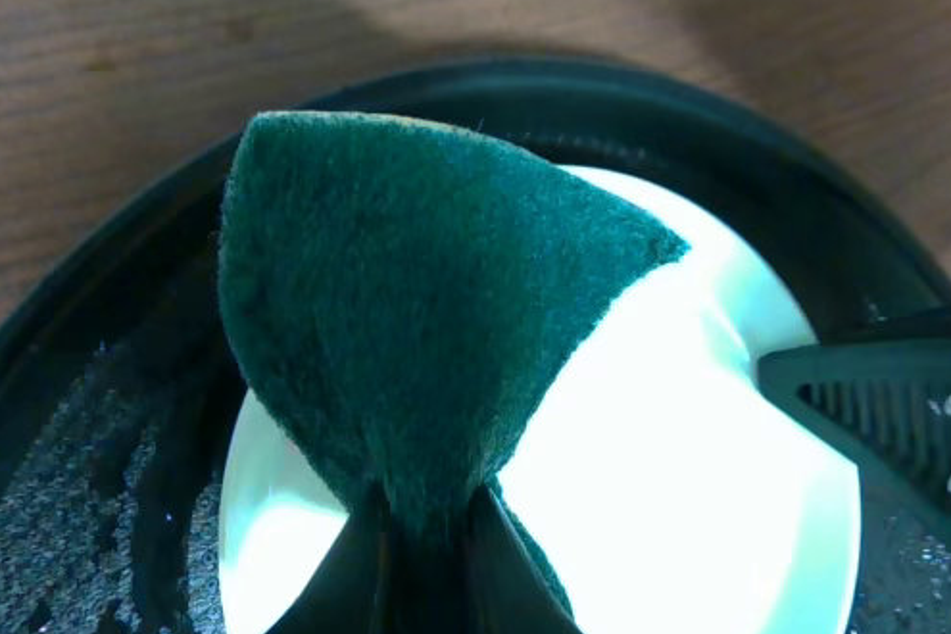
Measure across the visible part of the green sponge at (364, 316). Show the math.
Actual size ≈ 5.4 cm
Edge pixels: (280, 423), (502, 143)
Size in the image = √((502 - 280)² + (423 - 143)²) = 357 px
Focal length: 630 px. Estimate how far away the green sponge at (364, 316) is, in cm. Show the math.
Depth = focal length × actual size / size in the image = 630 × 5.4 / 357 = 9.5 cm
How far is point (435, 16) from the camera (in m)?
0.20
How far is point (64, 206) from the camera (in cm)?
16.3
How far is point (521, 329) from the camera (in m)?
0.09
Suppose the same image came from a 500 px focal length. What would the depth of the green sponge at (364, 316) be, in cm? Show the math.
Depth = focal length × actual size / size in the image = 500 × 5.4 / 357 = 7.6 cm
